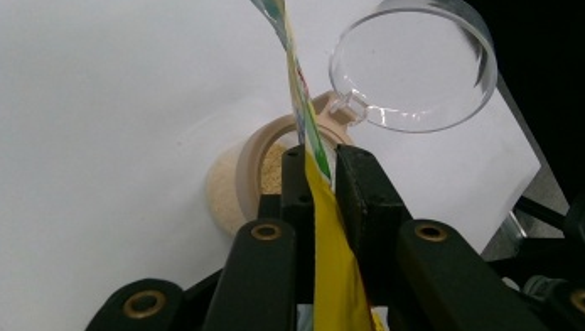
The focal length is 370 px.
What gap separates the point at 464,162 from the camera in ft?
1.303

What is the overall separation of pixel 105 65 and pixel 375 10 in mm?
193

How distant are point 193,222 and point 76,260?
0.077m

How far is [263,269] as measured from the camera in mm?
64

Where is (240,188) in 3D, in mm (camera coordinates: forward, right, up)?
(201, -29, -13)

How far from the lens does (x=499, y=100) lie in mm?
437

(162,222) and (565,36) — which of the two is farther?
(565,36)

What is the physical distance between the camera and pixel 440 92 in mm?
195

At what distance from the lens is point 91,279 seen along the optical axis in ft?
0.766

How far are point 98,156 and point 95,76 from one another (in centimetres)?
5.6

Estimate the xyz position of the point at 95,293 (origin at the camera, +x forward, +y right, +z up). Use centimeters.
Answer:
(23.3, -12.8, -8.3)

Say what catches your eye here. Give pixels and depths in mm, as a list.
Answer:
- round tan bowl [257, 171]: 196 mm

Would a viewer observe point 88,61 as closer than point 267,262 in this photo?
No

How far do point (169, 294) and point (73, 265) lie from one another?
21.2 centimetres

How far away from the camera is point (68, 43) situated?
0.248m

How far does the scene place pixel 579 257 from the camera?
374mm

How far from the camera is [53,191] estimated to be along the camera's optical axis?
0.231 meters

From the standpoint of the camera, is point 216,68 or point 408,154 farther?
point 408,154
